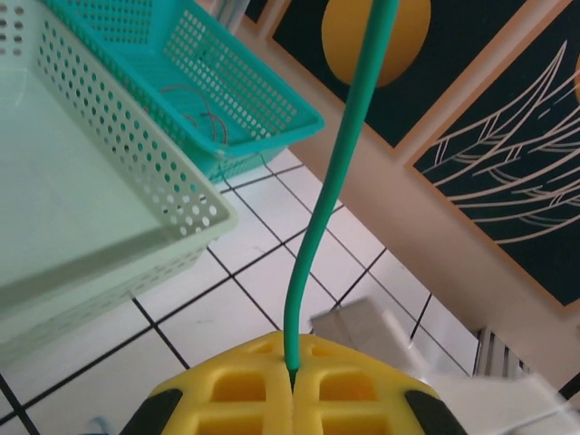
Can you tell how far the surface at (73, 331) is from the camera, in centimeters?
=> approx. 26.2 cm
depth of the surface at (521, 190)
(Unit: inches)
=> approx. 20.4 in
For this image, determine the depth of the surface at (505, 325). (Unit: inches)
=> approx. 22.9 in
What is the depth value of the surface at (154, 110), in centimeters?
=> approx. 34.2 cm
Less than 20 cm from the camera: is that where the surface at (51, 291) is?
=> no
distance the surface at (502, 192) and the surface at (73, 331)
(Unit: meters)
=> approx. 0.563 m
